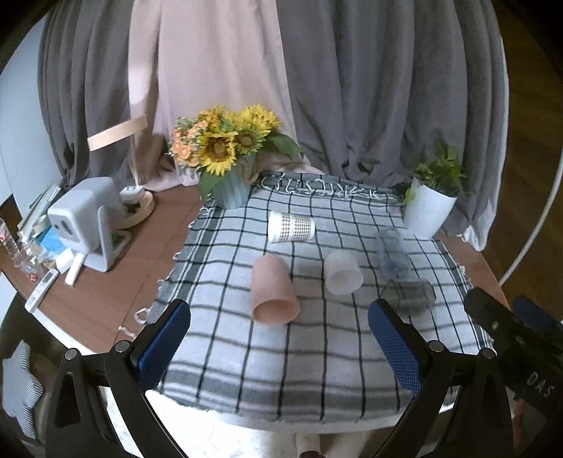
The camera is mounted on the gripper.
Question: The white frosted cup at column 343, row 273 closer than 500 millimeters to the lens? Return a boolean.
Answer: true

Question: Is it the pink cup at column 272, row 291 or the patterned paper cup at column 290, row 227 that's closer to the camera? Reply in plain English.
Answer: Of the pink cup at column 272, row 291 and the patterned paper cup at column 290, row 227, the camera is closer to the pink cup.

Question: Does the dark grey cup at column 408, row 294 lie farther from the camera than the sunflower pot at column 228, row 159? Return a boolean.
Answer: false

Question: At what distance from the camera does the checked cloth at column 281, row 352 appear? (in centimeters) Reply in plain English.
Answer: The range from the camera to the checked cloth at column 281, row 352 is 29.9 centimeters.

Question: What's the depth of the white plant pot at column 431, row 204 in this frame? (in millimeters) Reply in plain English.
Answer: The range from the camera to the white plant pot at column 431, row 204 is 452 millimeters.

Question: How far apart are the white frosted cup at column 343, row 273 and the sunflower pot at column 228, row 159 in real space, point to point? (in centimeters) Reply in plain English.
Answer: Between the white frosted cup at column 343, row 273 and the sunflower pot at column 228, row 159, the distance is 31.3 centimeters.

